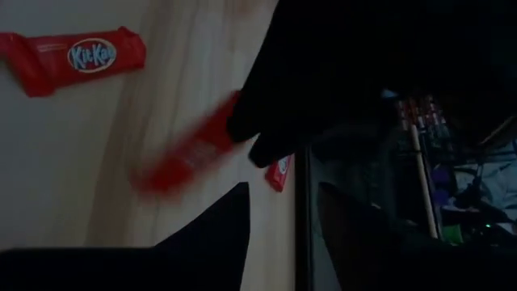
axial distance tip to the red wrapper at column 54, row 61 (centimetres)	7.8
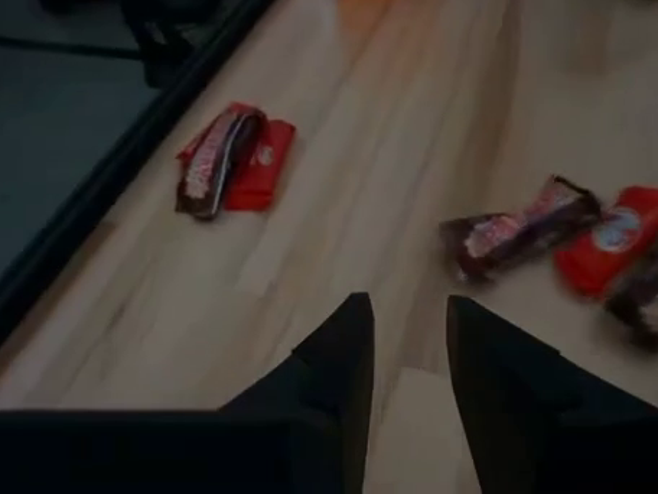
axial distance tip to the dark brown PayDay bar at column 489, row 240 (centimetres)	16.0
